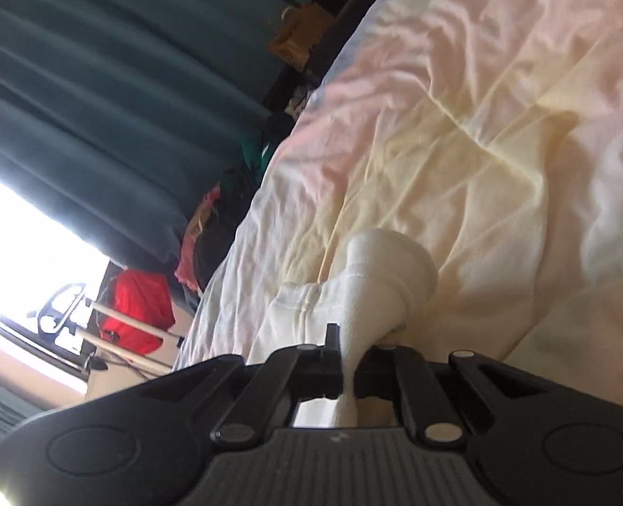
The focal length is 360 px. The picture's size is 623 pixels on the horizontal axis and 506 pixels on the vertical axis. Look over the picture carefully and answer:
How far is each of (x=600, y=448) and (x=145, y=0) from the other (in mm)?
1942

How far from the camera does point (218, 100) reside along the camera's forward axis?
1475mm

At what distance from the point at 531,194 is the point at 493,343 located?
0.283ft

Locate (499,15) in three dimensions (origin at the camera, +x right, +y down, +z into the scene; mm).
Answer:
(175, -231, 251)

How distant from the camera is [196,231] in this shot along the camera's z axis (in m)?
1.379

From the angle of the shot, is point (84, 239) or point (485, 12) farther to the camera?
point (84, 239)

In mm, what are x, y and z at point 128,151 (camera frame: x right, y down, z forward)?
(-821, -444, 1390)

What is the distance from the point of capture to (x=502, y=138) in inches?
8.29

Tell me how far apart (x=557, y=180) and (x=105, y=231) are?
1627mm

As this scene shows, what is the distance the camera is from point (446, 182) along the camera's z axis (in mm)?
246

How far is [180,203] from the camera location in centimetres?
151.4

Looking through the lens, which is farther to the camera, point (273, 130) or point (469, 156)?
point (273, 130)

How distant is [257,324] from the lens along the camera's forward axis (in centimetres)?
41.2

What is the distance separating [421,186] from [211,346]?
1.263ft

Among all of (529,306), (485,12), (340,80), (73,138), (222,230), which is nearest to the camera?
(529,306)

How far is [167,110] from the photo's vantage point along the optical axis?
1412 millimetres

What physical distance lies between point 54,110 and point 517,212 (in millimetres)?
1785

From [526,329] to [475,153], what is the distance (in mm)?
148

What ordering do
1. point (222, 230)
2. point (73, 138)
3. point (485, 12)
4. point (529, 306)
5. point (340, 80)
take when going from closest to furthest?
point (529, 306) < point (485, 12) < point (340, 80) < point (222, 230) < point (73, 138)

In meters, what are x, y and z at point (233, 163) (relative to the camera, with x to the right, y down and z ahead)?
(-0.356, -0.405, 1.555)

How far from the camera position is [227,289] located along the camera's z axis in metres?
0.542

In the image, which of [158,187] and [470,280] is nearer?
[470,280]

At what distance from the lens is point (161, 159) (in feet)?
4.752
